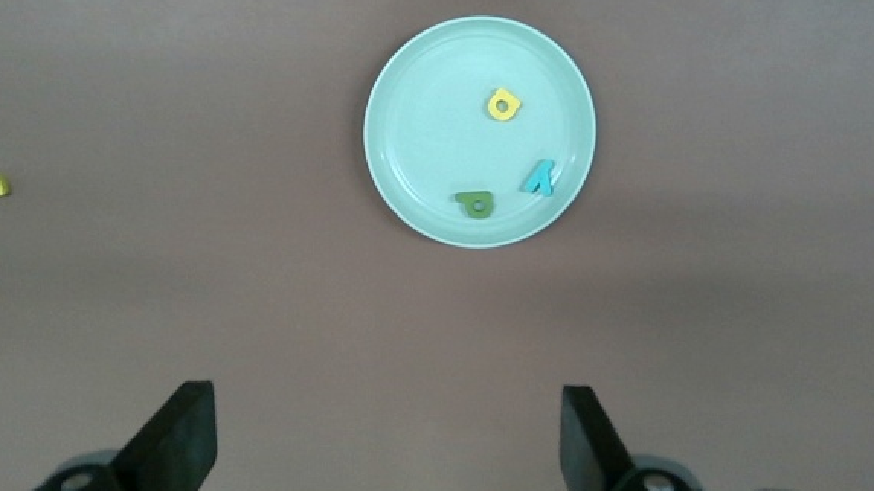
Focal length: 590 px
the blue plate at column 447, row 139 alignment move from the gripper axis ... right by 2.8cm and up by 5.7cm
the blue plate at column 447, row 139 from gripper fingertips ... 37.5cm
